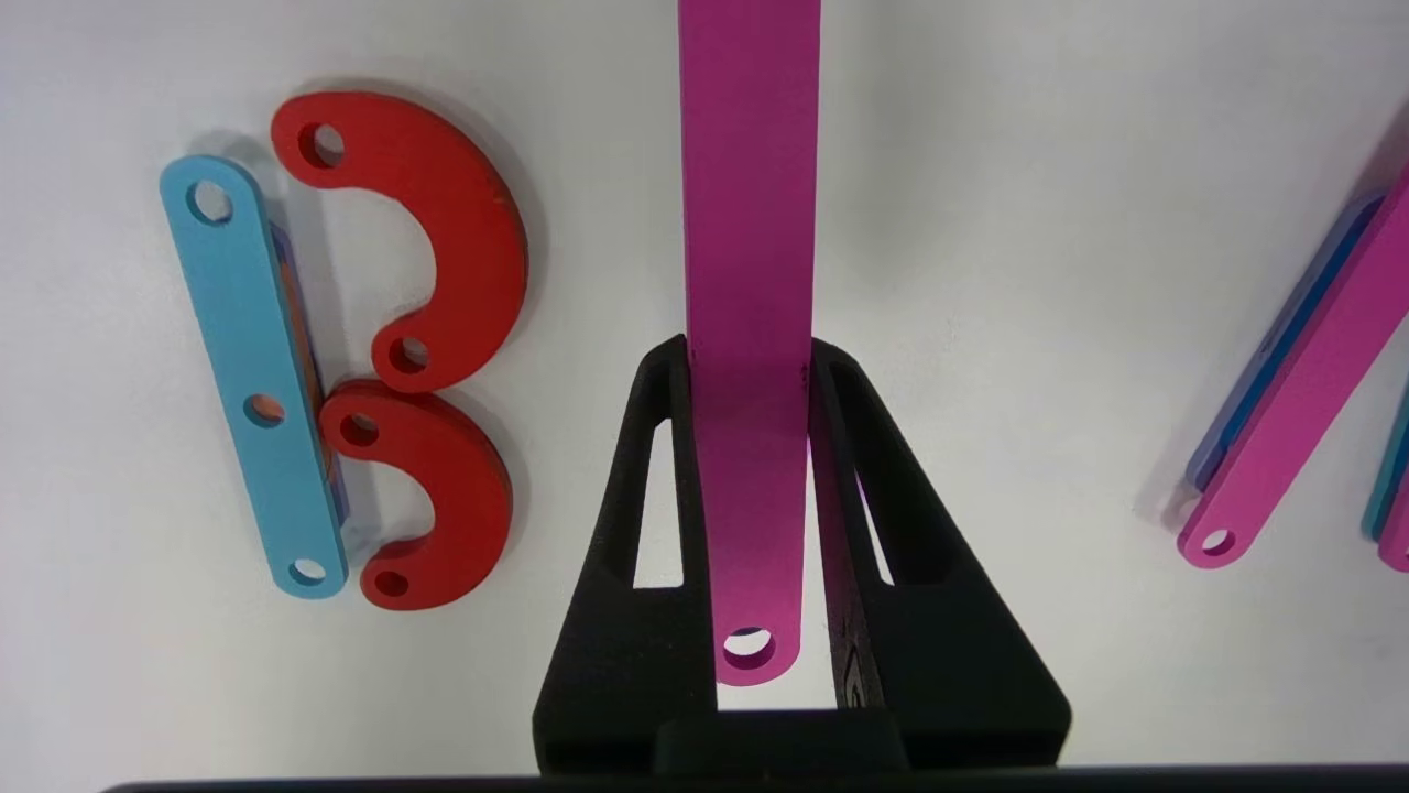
Taking its longest dimension, the blue plastic strip near (227, 251) measures about 11.7 cm.
From the look of it, the pink strip near (751, 45) is 10.0 cm from the camera.
In this image, the depth of the red C-shaped curve near (413, 161) is roughly 15.3 cm.
